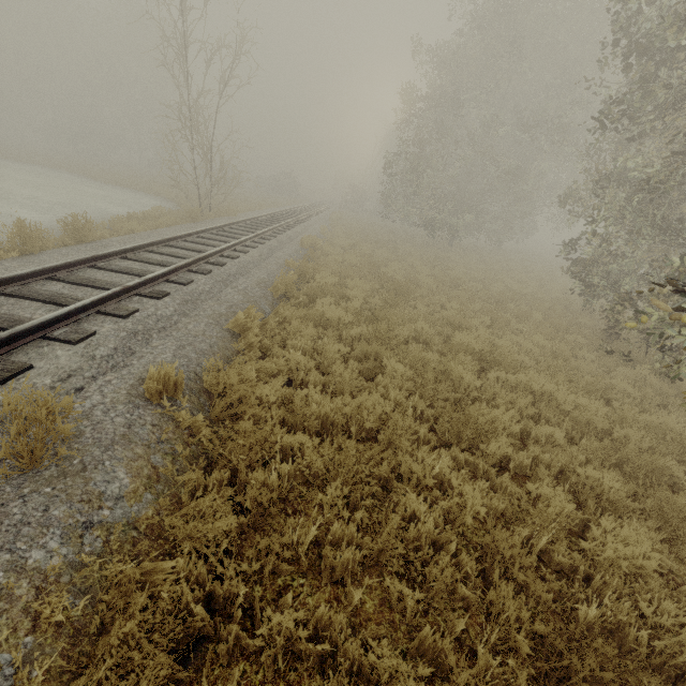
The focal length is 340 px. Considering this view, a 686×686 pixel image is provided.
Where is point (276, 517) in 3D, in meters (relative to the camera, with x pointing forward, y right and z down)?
(3.51, -0.69, 1.78)

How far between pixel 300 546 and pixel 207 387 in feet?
8.01

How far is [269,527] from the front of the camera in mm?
3389

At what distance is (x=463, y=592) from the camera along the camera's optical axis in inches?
116

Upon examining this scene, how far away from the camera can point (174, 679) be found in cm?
219

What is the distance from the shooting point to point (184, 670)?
2.35 metres

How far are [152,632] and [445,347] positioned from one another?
613 cm

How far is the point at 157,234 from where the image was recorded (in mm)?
11625

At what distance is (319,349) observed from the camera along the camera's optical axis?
21.7 feet

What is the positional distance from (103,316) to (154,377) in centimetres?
210

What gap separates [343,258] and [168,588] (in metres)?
13.0

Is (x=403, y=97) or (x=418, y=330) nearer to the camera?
(x=418, y=330)

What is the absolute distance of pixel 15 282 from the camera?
18.2ft

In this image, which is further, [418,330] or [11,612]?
[418,330]

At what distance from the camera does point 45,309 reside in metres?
5.12

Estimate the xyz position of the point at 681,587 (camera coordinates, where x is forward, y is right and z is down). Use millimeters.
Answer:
(3393, 3345, 2423)

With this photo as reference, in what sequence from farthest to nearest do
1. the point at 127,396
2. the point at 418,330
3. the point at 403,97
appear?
the point at 403,97
the point at 418,330
the point at 127,396

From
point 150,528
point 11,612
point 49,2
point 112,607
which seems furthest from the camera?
point 49,2

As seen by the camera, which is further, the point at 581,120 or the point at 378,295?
the point at 581,120

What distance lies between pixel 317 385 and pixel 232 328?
191cm

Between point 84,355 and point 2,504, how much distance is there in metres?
2.11
